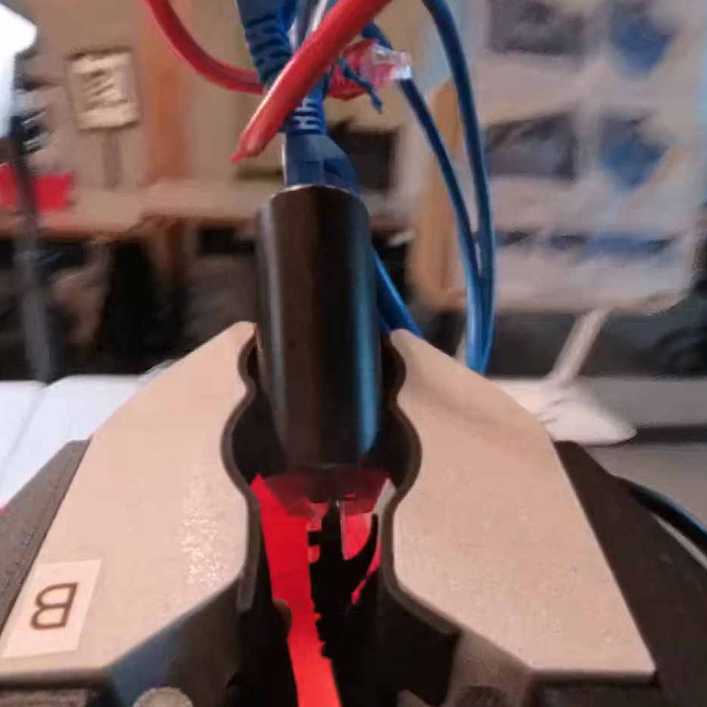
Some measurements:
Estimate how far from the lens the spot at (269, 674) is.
Approximately 270 millimeters
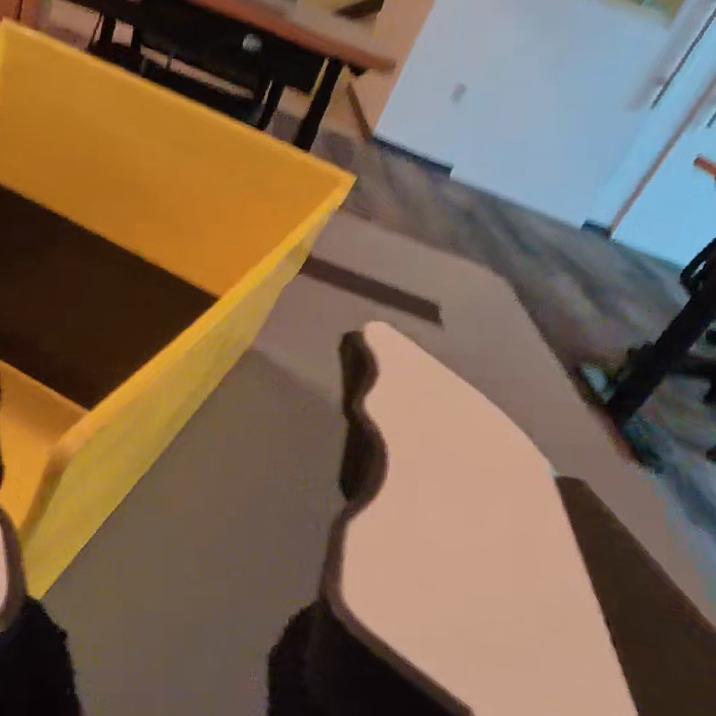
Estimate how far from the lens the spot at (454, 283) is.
Approximately 664 millimeters
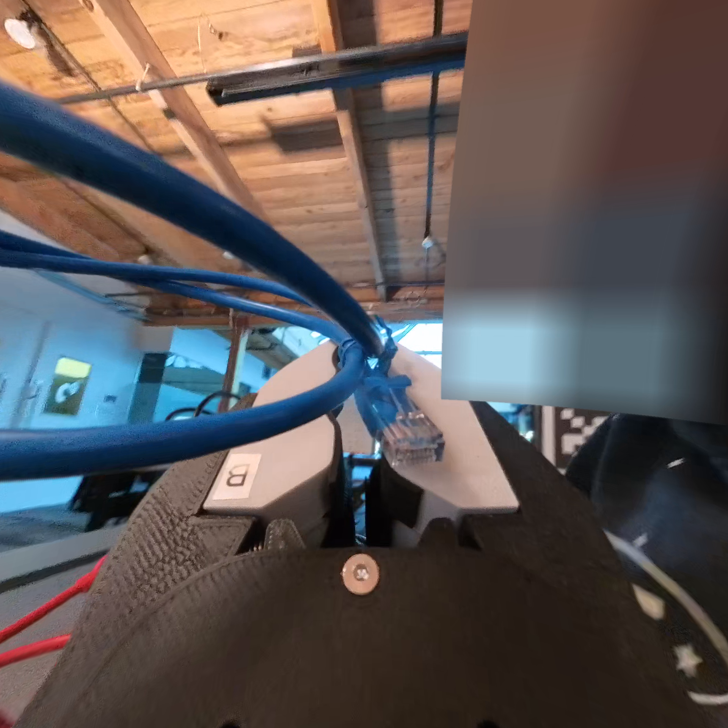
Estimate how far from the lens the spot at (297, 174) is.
Approximately 2954 millimeters
